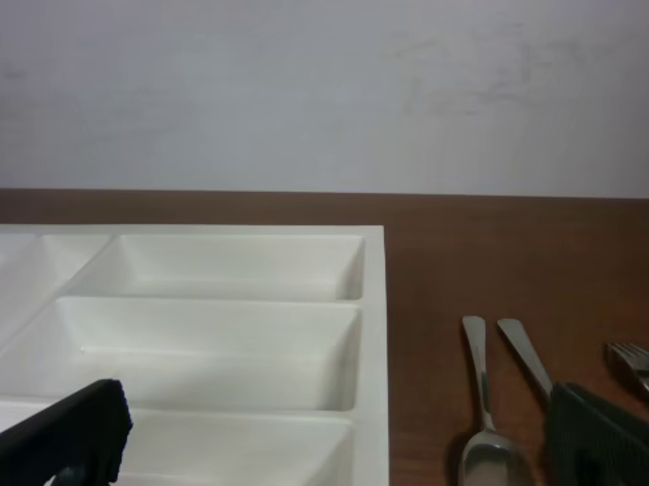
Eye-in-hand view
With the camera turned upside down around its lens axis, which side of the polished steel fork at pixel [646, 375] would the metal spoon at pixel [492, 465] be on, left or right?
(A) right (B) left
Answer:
(A)
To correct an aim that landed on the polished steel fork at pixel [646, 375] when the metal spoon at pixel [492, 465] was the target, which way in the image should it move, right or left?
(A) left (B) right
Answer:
(A)
